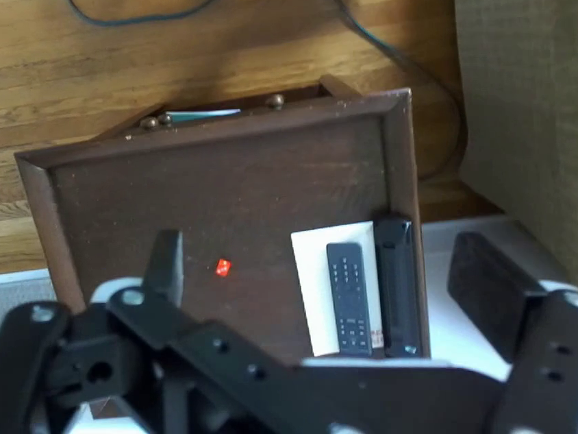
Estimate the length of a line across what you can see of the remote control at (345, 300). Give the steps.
True size ≈ 4.4 cm
Endpoints: (333, 302), (367, 298)
Size in pixels = sqrt((367 - 333)^2 + (302 - 298)^2) = 34 px
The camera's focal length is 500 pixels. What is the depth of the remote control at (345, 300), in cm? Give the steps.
Distance from the camera = focal length * true size / size in pixels = 500 * 4.4 / 34 = 64.7 cm
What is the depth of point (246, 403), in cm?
7.8
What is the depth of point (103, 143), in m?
0.649
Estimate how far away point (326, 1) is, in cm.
121.2
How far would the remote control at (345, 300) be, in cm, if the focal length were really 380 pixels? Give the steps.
Distance from the camera = focal length * true size / size in pixels = 380 * 4.4 / 34 = 49.2 cm
